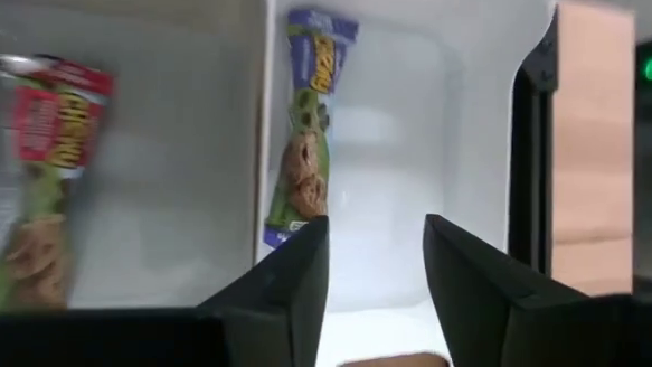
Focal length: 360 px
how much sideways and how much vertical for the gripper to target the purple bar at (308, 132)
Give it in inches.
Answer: 1.1 left, 0.1 up
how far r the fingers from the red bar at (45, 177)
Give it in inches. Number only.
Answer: 5.9
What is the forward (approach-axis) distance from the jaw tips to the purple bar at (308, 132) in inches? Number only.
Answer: 3.9
